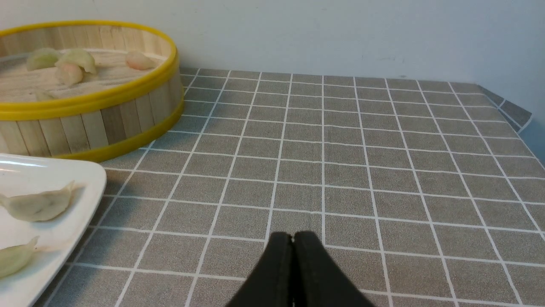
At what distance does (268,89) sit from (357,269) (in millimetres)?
330

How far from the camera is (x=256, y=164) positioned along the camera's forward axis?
1.332 feet

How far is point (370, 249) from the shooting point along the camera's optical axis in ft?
1.033

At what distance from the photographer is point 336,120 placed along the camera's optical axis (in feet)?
1.615

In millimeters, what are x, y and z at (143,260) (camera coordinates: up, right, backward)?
(-77, -105, -299)

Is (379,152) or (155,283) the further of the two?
(379,152)

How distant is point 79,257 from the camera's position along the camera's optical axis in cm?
30.0

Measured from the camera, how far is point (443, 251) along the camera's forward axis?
31.6cm

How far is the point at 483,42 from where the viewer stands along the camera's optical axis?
0.564 m

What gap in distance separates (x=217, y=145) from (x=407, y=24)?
332 mm

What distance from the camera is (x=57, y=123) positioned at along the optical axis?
1.181 ft

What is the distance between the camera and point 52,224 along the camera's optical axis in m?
0.316

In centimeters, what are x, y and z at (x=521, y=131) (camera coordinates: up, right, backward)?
(4.6, 37.7, -60.7)

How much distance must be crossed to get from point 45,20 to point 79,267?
0.460 metres

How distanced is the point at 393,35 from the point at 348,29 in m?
0.066

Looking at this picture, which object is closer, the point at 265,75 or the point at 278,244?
the point at 278,244

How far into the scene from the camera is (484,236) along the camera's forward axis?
1.087 feet

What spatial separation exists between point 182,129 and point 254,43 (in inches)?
8.11

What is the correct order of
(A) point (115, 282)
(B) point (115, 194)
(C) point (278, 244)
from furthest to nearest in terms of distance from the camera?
(B) point (115, 194) → (A) point (115, 282) → (C) point (278, 244)

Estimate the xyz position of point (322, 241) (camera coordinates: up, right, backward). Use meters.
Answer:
(-0.067, 0.034, -0.320)

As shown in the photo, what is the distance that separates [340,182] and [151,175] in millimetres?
189

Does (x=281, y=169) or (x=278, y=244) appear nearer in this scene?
(x=278, y=244)

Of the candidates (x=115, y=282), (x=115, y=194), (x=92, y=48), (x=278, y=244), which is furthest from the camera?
(x=92, y=48)
